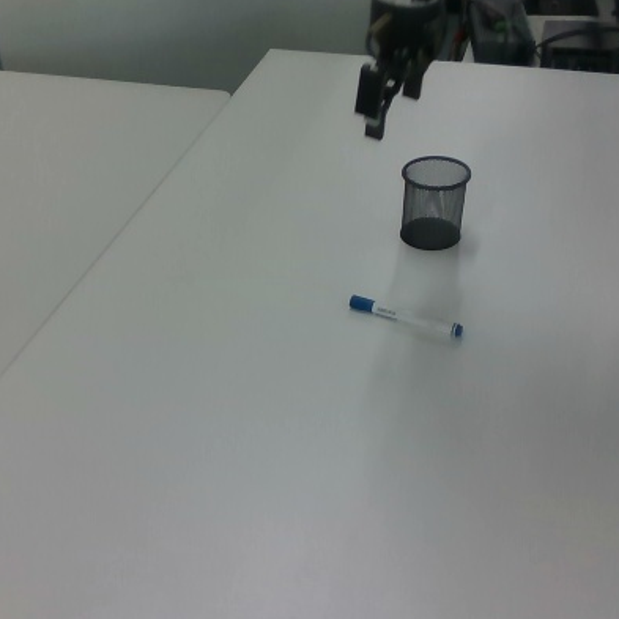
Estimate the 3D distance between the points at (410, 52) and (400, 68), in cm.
2.3
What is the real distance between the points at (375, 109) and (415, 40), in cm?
8.2
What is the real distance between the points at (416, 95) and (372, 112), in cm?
12.7
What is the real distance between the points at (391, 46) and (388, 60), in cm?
1.7
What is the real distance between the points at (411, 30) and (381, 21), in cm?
3.3
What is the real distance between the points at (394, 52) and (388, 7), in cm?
5.1
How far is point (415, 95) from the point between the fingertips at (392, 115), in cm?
4.4
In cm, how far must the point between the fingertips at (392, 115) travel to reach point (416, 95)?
4.5
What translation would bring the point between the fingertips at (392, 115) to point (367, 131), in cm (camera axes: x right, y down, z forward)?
-3.6, 2.5, -3.7
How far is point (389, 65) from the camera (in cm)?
103.1
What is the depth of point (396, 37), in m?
1.010
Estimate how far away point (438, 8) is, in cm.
99.6
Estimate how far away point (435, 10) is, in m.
0.993
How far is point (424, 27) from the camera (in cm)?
100.0
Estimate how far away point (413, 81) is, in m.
1.133
